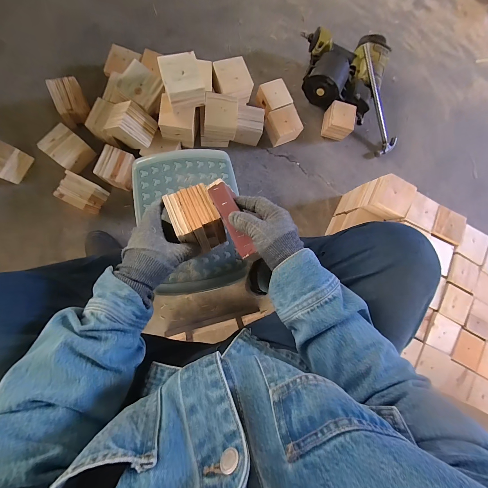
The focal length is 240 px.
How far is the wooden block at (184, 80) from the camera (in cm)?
63.4
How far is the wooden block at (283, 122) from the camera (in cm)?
84.0
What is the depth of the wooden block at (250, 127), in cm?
82.3
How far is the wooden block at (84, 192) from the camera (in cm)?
72.5
